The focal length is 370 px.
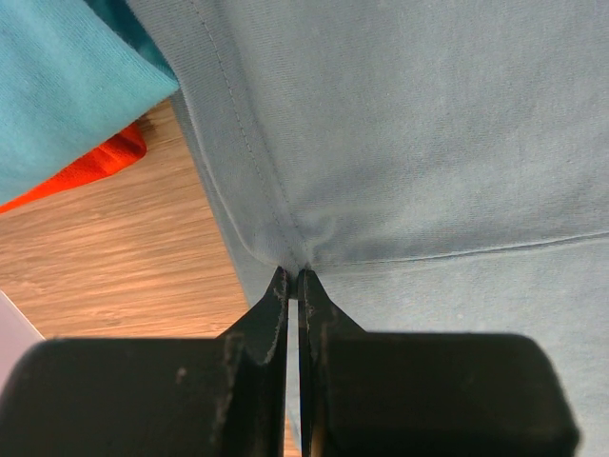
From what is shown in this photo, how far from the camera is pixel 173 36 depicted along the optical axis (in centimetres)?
10.0

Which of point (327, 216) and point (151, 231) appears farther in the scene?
point (151, 231)

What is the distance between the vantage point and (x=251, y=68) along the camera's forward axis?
118 millimetres

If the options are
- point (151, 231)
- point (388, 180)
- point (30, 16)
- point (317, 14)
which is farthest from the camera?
point (151, 231)

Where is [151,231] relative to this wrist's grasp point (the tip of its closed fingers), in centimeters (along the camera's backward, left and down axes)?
(-1.5, 6.4, -1.8)

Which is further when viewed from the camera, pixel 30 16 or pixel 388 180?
pixel 388 180

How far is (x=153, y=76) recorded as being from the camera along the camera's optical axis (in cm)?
9.6

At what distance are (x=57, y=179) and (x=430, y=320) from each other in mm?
159

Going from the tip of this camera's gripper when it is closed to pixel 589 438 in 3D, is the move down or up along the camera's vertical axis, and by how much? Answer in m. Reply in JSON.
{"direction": "down", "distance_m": 0.083}

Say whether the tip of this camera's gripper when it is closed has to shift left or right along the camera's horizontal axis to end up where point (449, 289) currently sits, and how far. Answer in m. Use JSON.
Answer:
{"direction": "right", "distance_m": 0.062}

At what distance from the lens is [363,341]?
0.03m

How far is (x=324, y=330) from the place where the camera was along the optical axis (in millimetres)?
86

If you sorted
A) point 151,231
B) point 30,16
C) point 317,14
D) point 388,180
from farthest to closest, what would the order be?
point 151,231, point 388,180, point 317,14, point 30,16

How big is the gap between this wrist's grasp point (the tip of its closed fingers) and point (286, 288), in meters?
0.03

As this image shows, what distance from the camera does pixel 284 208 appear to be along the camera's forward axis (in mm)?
143

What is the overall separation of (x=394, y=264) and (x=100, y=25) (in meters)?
0.12

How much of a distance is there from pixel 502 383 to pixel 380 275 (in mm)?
122

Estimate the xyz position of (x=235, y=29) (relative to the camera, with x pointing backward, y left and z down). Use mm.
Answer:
(-111, 21, -60)

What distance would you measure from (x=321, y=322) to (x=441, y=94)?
0.08 metres

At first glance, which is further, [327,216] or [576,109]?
[327,216]

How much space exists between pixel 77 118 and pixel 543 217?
5.84 inches

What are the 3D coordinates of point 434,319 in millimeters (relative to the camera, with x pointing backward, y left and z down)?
(-160, -56, 38)

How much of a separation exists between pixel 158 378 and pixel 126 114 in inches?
3.57

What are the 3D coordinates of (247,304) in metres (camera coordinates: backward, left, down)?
(-0.176, 0.027, 0.035)

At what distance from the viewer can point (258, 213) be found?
142 mm

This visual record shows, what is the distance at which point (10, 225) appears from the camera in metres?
0.18

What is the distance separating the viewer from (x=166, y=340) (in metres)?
0.03
